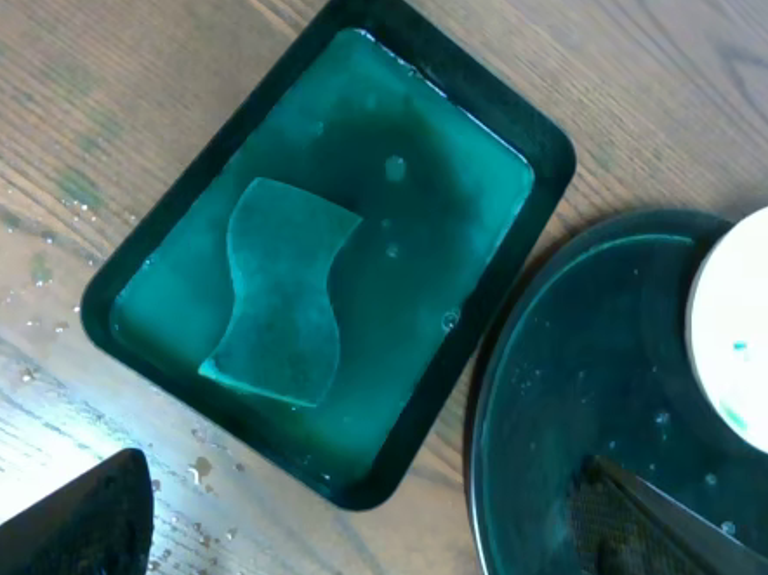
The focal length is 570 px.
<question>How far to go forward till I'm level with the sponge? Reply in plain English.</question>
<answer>Projected onto the approach axis, the distance from the fingertips to the sponge comes to 22.2 centimeters.</answer>
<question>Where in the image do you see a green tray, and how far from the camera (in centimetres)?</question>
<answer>113,299, 30.5 centimeters</answer>
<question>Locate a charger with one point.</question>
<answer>I'd need a view that shows the charger, and this one doesn't.</answer>
